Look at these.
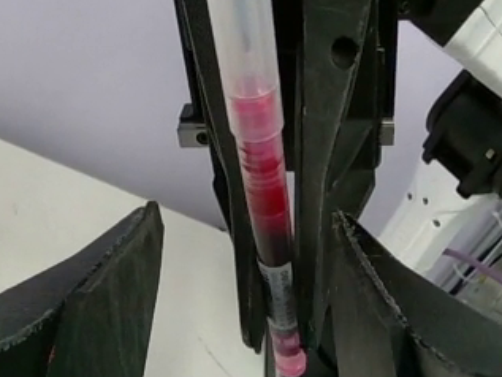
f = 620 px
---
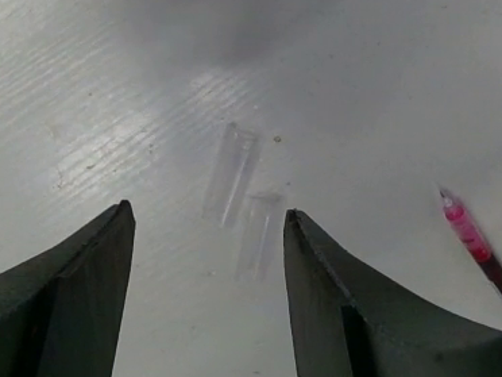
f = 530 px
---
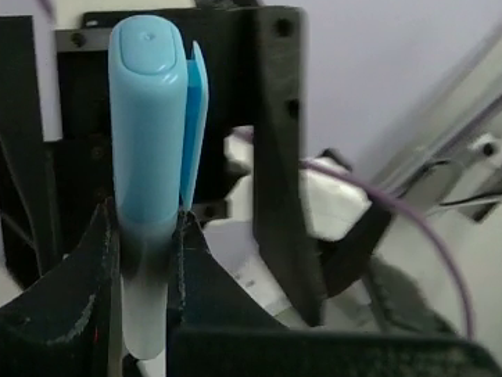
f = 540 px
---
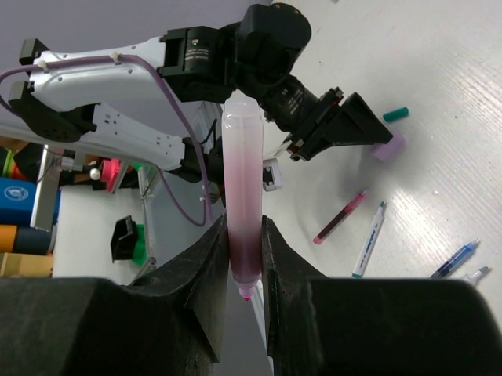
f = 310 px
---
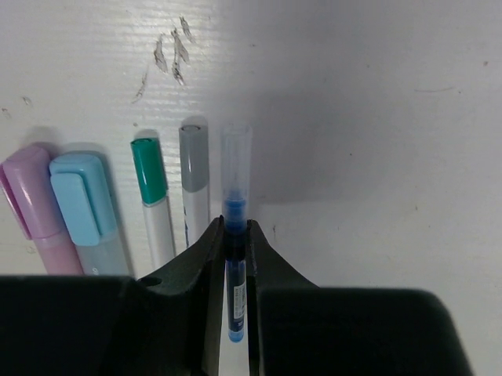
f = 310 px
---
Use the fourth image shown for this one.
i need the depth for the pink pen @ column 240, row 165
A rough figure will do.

The depth is 110 millimetres.

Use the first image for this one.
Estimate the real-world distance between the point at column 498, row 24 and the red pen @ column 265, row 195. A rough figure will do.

I'd say 288 millimetres.

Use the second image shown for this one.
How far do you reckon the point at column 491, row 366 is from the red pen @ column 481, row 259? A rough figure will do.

That's roughly 246 millimetres.

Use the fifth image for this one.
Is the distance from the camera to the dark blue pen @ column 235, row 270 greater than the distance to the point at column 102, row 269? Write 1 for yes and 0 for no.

0

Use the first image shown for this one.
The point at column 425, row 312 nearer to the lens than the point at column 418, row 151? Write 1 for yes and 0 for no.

1

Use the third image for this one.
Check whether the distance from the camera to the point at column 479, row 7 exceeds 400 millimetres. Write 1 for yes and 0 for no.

1

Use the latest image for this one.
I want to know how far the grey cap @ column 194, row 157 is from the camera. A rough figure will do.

That's 153 millimetres.

